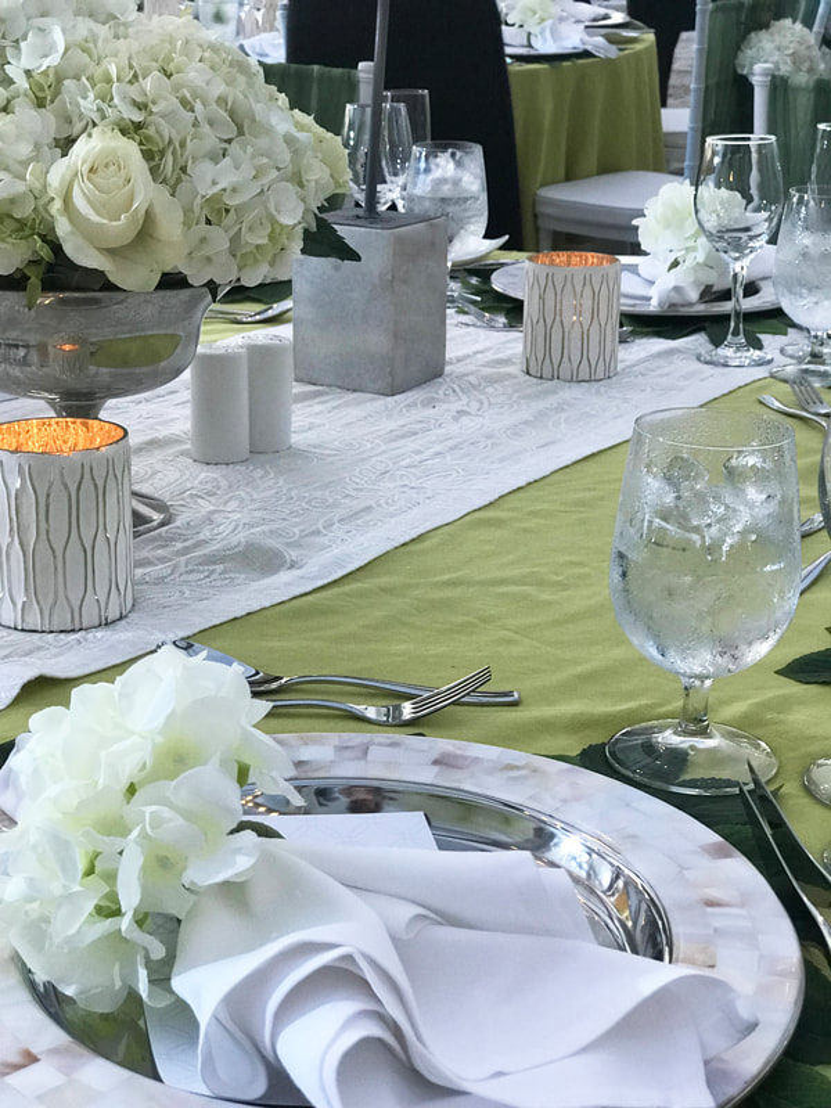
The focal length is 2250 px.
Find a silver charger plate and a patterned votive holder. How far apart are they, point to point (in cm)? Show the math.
Silver charger plate: pixel (637, 306), depth: about 182.2 cm
Patterned votive holder: pixel (571, 316), depth: about 168.4 cm
Difference in the image plane: about 6.7 cm
Depth difference = 182.2 - 168.4 = 13.8 cm
Distance = sqrt(difference in the image plane^2 + depth difference^2) = sqrt(6.7^2 + 13.8^2) = 15.3 cm
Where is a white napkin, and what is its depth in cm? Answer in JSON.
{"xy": [684, 280], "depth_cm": 180.8}
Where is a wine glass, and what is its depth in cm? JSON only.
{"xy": [704, 581], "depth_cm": 111.2}
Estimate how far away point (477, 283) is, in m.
1.936
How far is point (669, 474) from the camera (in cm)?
111.3
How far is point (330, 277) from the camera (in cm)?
164.1
